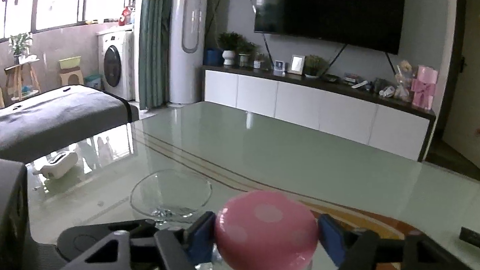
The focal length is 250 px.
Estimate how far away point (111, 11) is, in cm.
238.0
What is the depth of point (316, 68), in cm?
192.2
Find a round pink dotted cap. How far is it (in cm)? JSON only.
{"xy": [266, 233], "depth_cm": 11.7}
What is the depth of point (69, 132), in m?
0.73
